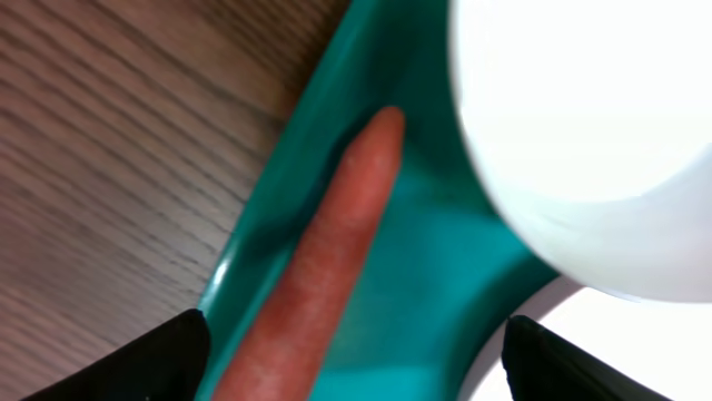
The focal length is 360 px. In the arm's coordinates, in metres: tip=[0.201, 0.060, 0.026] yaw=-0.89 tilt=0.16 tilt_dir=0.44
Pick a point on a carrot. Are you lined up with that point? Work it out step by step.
Carrot: pixel (273, 369)
Spot straight below the gripper: (351, 293)
Gap right in the image ~ -0.025 m
Gap up in the image ~ -0.022 m
Image right, in the arm's axes = (cos(yaw), sin(yaw)) = (cos(-0.89), sin(-0.89)) = (0.629, -0.777)
Image up, in the arm's axes = (-sin(yaw), cos(yaw)) = (0.777, 0.629)
Move = gap right * image right + gap up * image up = -0.025 * (0.629, -0.777) + (-0.022) * (0.777, 0.629) = (-0.033, 0.006) m
Goal = tip + move = (0.201, 0.060) + (-0.033, 0.006) = (0.168, 0.066) m
Length of the move = sqrt((-0.033)**2 + 0.006**2) = 0.034 m
Lined up (within 0.02 m)? 0.034 >= 0.02, so no
